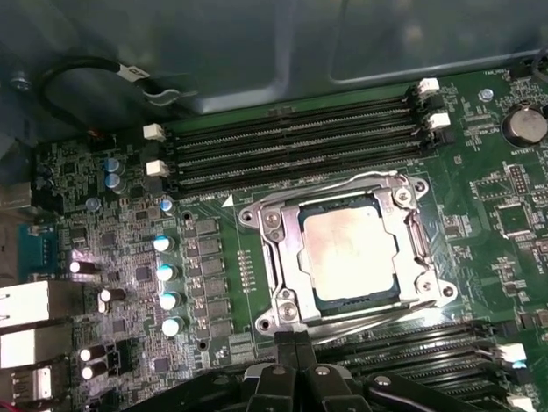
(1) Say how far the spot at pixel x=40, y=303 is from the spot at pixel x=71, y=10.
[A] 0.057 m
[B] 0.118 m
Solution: B
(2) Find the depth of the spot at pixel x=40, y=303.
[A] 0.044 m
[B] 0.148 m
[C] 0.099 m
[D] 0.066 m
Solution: B
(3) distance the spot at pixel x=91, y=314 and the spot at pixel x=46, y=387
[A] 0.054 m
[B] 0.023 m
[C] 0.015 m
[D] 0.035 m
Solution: D
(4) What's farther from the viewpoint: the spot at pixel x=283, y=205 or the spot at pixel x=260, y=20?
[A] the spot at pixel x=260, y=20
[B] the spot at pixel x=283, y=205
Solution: B
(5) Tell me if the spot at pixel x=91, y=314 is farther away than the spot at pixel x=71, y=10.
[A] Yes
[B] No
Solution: A
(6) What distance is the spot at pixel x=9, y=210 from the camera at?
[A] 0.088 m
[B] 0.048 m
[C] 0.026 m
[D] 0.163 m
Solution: D
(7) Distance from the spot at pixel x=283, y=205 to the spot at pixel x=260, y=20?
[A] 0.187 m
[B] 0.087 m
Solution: B
